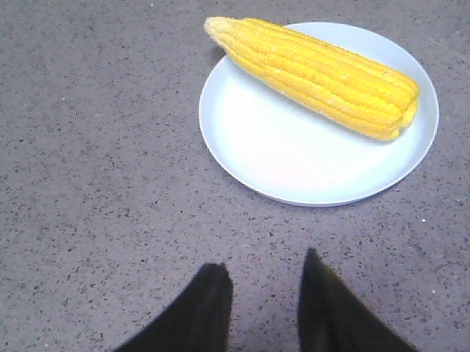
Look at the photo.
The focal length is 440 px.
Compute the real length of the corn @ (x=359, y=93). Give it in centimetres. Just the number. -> 18.4
